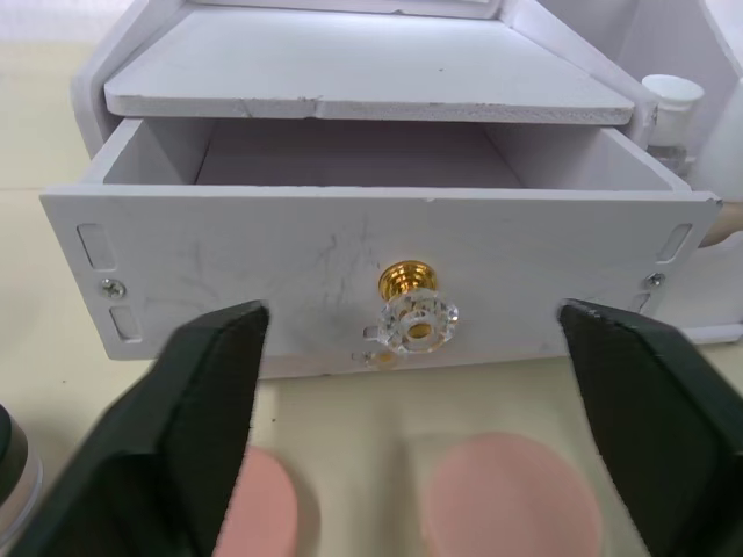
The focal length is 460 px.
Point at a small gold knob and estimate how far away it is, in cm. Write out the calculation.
Position in the image: (403, 277)
Edges: (378, 285), (435, 271)
Apparent size = √((435 − 378)² + (285 − 271)²) = 59 px
Actual size ≈ 1.4 cm
Depth = focal length × actual size ÷ apparent size = 460 × 1.4 ÷ 59 = 10.9 cm
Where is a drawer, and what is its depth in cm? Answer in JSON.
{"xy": [202, 214], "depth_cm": 9.5}
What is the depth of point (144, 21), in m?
0.157
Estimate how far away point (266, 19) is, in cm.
20.4
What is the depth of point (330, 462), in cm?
16.5
